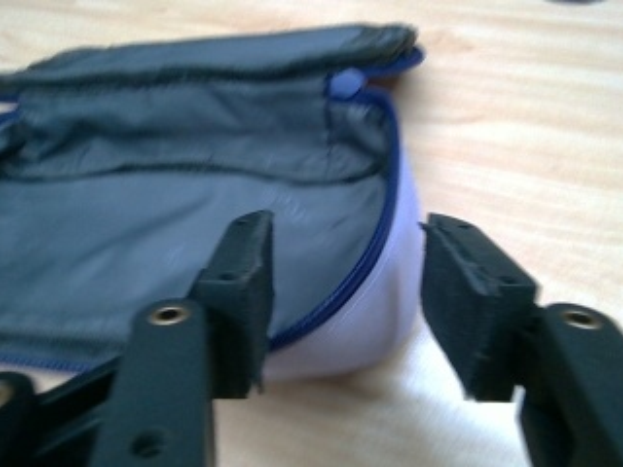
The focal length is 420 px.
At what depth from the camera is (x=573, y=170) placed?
17.9cm

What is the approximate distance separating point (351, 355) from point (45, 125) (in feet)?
0.60

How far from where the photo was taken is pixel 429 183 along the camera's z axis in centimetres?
18.5

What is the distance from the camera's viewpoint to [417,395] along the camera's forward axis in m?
0.13

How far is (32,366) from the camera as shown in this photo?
140mm

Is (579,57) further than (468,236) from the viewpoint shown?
Yes

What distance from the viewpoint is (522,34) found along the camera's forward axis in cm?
24.7

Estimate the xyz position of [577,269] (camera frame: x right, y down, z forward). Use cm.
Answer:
(9.5, 1.3, 15.0)

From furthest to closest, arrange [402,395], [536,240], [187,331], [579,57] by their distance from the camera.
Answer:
1. [579,57]
2. [536,240]
3. [402,395]
4. [187,331]

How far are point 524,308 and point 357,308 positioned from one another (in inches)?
1.56

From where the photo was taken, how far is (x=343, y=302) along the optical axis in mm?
98

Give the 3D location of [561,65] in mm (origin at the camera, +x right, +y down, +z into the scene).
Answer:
(135, -91, 225)

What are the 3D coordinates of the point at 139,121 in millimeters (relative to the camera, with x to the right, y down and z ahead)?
(-81, -53, 199)

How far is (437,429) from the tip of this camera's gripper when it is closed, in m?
0.06

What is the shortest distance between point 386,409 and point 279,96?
13.1 cm

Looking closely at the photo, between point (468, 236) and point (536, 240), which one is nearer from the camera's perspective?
point (468, 236)

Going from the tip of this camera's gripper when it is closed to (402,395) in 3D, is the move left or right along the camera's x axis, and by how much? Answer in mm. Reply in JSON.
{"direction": "right", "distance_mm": 19}

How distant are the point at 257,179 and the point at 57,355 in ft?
0.32

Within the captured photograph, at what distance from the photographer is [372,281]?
0.10m

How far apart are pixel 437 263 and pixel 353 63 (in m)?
0.12

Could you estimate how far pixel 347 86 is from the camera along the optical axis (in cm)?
17.7

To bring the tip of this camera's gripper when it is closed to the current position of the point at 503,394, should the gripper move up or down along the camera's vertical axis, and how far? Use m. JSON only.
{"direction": "down", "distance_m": 0.020}

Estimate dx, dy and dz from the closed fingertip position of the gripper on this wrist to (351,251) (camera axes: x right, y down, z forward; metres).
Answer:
(0.004, -0.002, 0.034)

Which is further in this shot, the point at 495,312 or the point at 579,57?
the point at 579,57

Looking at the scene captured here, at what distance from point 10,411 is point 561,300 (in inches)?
6.10

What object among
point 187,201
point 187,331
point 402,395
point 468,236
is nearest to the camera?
point 187,331

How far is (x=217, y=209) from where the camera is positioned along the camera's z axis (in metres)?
0.18
